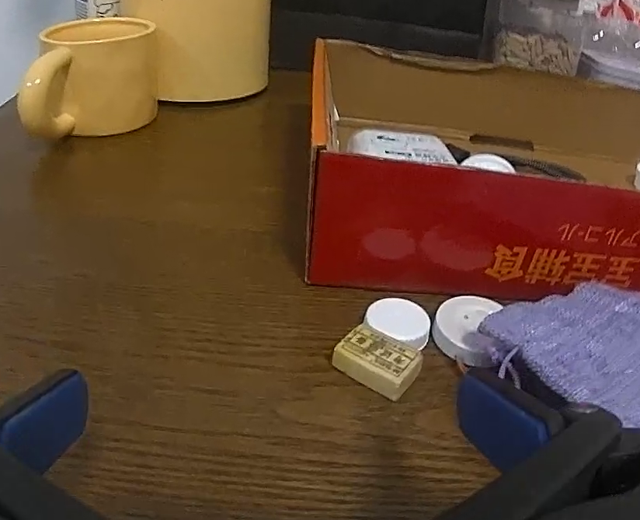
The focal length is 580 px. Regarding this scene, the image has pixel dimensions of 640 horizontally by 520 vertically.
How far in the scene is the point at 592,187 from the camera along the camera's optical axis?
0.795ft

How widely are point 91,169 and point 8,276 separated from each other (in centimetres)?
12.4

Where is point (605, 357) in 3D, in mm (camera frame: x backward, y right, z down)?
(-197, 108, 37)

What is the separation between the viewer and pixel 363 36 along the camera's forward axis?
58.6cm

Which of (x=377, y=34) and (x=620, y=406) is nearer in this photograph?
(x=620, y=406)

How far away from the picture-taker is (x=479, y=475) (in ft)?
0.638

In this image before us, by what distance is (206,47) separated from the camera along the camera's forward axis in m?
0.455

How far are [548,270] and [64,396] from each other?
228 mm

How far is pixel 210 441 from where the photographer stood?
198 millimetres

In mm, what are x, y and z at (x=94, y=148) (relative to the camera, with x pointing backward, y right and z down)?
(-393, -163, -81)

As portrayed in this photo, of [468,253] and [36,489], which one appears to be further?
[468,253]

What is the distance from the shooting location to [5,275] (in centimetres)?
26.2

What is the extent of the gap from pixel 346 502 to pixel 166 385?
83mm

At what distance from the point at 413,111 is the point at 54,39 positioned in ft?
0.976

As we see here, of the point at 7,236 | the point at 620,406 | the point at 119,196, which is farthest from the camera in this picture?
the point at 119,196

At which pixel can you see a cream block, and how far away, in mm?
[375, 360], 225 mm

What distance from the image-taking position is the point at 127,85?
15.86 inches

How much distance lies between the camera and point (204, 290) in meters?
0.270
